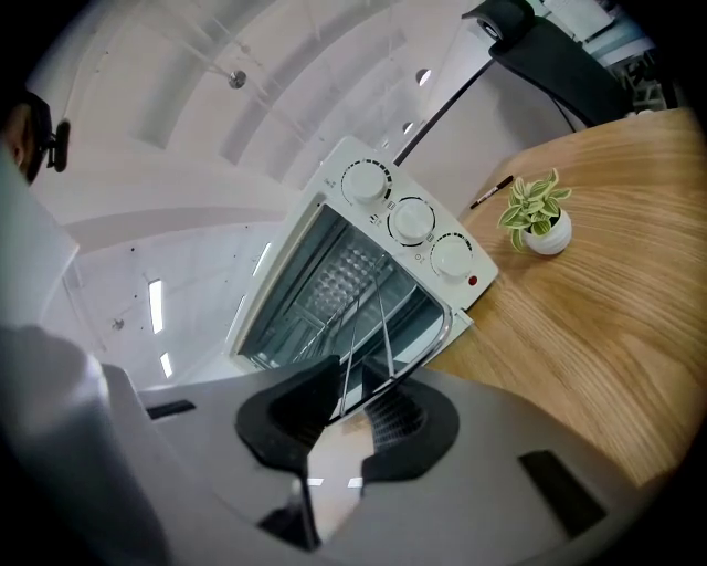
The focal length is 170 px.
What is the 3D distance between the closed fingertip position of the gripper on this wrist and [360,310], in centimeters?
34.6

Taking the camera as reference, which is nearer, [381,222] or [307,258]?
[381,222]

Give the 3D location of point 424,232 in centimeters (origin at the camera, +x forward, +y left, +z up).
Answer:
(16.3, -7.5, 4.6)

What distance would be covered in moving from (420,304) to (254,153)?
3.74 m

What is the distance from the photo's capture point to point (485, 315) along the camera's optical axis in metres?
0.18

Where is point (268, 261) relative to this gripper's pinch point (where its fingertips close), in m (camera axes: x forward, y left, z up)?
(0.089, 0.097, 0.072)

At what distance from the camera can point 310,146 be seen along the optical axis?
346.1 centimetres

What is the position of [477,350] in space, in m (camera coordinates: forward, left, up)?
(0.157, -0.146, -0.087)

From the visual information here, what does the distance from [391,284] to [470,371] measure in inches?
10.75

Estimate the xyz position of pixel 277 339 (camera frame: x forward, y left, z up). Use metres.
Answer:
(0.357, 0.174, -0.148)

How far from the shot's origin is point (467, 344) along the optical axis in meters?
0.18

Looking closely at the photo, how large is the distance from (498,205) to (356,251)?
0.36 metres

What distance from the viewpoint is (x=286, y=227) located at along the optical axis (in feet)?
0.60

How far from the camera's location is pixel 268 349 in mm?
318

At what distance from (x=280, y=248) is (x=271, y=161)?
396.7 cm

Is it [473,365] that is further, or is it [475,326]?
[475,326]

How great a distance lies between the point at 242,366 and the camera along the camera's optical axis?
263 millimetres

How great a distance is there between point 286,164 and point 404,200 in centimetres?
435.5

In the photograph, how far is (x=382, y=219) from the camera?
0.558ft

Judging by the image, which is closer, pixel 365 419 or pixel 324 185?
pixel 324 185

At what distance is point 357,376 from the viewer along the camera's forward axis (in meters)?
0.28

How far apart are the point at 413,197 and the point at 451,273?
0.09m

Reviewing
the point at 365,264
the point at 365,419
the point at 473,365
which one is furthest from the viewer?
the point at 365,264

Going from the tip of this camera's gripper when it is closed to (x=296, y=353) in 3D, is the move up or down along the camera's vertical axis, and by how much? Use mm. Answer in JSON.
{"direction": "down", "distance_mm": 129}

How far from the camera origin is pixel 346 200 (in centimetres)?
16.8

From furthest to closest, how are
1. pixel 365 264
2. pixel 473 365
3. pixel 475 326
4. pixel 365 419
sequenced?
pixel 365 264, pixel 365 419, pixel 475 326, pixel 473 365

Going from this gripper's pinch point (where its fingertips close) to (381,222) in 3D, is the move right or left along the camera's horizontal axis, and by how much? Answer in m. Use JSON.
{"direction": "right", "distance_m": 0.038}
